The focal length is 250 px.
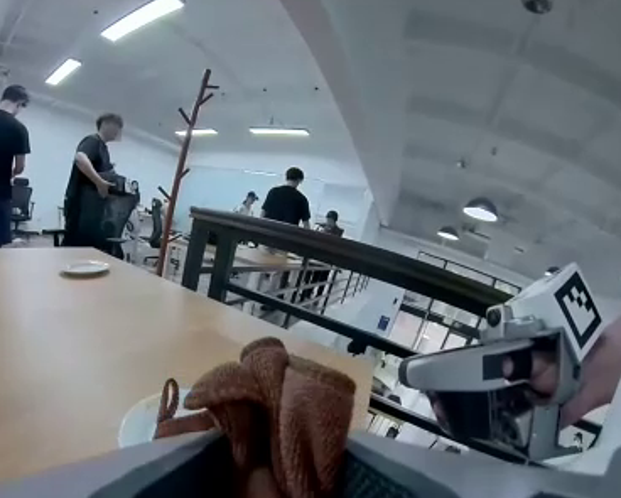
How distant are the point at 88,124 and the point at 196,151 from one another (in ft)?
8.132

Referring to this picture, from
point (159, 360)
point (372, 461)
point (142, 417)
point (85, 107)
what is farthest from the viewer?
point (85, 107)

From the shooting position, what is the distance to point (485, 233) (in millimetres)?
5497

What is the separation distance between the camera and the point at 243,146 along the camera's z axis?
17.981 feet

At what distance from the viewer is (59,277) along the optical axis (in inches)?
19.19

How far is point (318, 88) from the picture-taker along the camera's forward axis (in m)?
4.046

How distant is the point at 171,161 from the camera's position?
5736mm

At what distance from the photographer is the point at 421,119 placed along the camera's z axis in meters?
3.742

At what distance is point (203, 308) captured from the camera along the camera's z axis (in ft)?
2.014

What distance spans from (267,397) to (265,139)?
5.852 m

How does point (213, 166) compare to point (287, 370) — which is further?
point (213, 166)

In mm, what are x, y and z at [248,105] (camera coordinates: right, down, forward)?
(-1098, -2819, 4696)

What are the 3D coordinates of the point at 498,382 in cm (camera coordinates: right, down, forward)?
(15.7, 9.8, 16.8)

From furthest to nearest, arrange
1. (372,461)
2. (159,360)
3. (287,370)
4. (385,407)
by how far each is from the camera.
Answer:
(385,407) → (159,360) → (287,370) → (372,461)

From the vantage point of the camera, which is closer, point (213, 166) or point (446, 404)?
point (446, 404)

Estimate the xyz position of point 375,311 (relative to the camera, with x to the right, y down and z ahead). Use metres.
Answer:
(1.595, 1.464, 6.006)

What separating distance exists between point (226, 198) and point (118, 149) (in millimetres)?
2651

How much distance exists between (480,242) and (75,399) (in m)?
6.850

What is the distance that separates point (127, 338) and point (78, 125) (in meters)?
6.160

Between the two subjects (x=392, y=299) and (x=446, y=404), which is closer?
(x=446, y=404)

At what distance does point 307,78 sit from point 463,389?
4.645 metres

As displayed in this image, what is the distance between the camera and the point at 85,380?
0.709ft

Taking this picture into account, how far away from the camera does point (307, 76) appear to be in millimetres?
3824
